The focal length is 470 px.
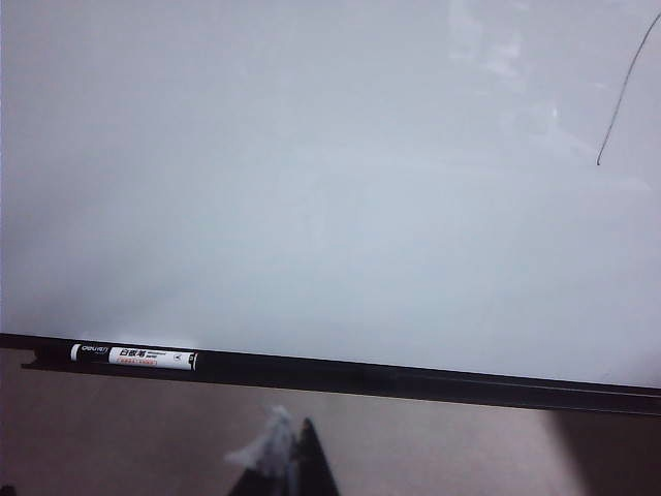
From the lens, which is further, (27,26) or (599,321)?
(599,321)

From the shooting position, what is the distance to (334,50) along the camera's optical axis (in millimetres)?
339

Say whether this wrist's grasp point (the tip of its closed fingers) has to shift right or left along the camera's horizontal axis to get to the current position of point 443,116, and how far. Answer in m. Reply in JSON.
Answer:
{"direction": "right", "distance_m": 0.089}

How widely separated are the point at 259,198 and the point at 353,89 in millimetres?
115

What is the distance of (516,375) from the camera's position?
464 mm

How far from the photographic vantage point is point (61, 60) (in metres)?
0.34

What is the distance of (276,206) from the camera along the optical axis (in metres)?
0.39

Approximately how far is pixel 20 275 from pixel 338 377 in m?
0.30

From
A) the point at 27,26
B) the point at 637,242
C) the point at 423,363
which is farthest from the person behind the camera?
the point at 423,363

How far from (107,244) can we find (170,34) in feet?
0.60

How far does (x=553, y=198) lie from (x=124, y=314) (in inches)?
15.32

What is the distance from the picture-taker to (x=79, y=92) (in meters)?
0.35

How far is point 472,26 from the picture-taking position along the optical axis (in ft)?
1.08

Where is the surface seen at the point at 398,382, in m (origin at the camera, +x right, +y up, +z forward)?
(0.056, -0.128, 0.449)

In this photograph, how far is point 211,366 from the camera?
0.44 m

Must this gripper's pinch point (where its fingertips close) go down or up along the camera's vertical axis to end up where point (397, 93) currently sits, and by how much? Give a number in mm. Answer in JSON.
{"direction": "up", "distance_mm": 154}

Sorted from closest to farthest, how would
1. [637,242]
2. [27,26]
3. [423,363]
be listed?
[27,26], [637,242], [423,363]

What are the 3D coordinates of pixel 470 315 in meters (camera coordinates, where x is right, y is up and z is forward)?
(0.122, -0.062, 0.435)

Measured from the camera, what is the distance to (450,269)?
414 millimetres

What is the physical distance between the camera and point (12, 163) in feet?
1.24

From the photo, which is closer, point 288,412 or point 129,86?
point 129,86

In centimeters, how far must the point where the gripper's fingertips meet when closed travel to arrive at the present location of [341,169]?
30.0

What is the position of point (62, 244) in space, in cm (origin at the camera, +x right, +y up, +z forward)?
(-23.9, 0.4, 40.7)

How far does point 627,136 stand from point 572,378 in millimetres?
238

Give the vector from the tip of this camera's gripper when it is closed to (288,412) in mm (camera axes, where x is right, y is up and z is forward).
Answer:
(-36, -108, 323)

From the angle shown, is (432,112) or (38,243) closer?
(432,112)

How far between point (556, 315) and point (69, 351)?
0.44 m
